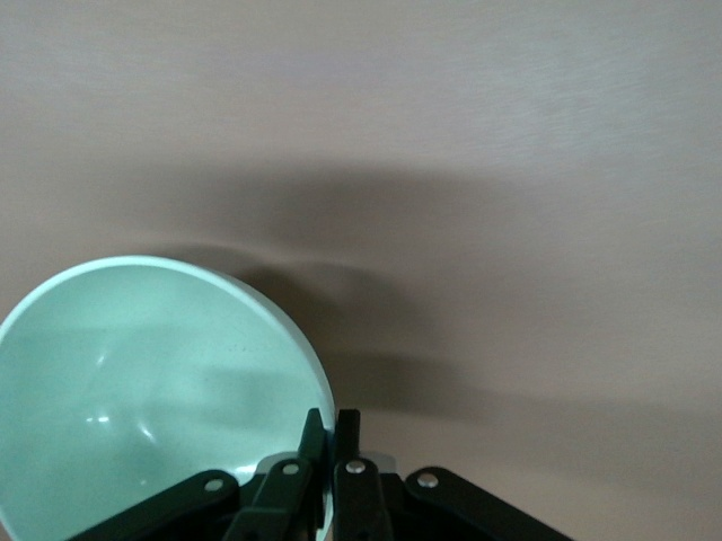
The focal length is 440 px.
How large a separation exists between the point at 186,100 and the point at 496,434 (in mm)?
196

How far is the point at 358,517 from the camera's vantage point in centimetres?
9.0

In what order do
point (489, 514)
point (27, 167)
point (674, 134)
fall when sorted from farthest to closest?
point (27, 167) → point (674, 134) → point (489, 514)

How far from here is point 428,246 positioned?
0.178m

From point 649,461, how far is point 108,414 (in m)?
0.227

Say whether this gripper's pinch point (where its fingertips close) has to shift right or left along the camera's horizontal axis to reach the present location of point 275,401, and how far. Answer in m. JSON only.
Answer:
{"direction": "left", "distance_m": 0.025}

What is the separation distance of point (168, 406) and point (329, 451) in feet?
0.280

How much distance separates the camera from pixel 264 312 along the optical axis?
13.9 centimetres

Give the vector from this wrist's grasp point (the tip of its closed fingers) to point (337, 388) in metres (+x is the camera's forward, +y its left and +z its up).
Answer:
(0.038, 0.001, 0.006)

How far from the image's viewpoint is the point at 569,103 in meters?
0.155

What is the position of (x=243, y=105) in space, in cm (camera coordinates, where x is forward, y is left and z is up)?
(17.7, 4.9, 6.8)

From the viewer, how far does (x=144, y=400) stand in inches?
7.19

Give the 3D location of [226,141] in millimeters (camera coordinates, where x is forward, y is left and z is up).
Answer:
(182, 57, 55)

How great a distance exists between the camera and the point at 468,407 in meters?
0.192

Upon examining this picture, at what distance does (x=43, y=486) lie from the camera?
0.157 metres

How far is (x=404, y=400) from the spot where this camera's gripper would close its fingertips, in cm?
4.4

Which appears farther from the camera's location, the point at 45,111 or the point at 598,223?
the point at 45,111

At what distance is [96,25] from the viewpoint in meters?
0.179

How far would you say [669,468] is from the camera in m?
0.183

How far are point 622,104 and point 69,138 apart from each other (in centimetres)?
22.7

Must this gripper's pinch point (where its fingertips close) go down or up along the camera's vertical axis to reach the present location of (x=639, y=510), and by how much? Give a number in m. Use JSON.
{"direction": "down", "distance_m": 0.045}

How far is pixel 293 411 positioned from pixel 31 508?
0.316ft

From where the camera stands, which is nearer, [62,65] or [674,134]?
[674,134]

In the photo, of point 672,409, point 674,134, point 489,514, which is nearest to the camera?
point 489,514

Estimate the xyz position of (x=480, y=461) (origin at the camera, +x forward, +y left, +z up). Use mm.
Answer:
(198, -53, -86)

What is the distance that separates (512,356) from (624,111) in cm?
10.2
